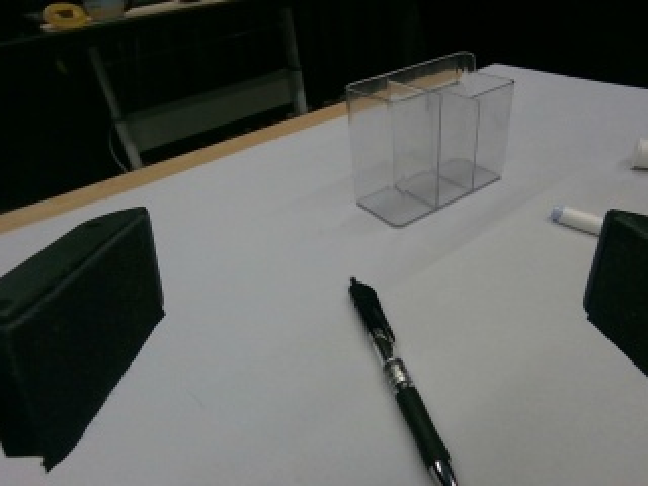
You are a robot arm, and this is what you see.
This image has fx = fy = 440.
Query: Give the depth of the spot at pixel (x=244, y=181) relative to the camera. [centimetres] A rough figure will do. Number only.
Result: 45
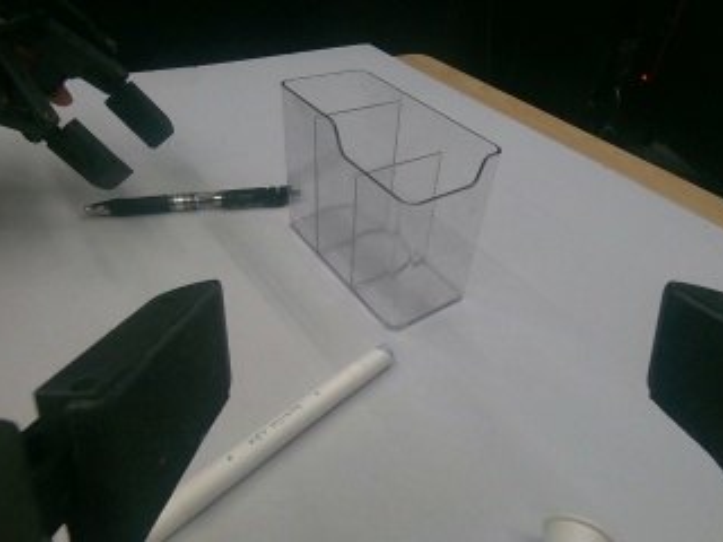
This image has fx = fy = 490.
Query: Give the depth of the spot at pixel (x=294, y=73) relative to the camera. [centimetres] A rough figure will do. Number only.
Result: 60
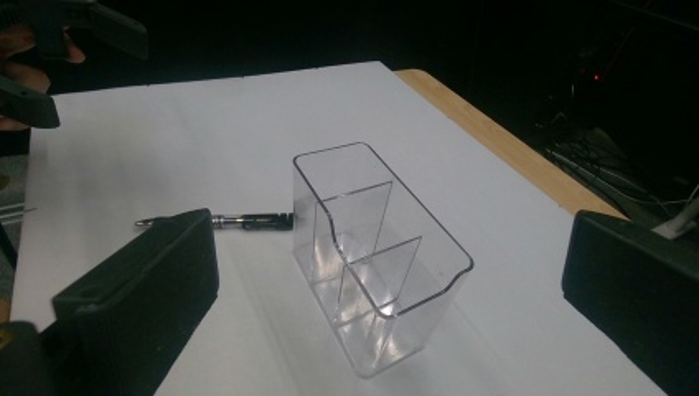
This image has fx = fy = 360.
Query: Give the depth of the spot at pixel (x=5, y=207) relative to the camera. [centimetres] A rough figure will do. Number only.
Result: 115
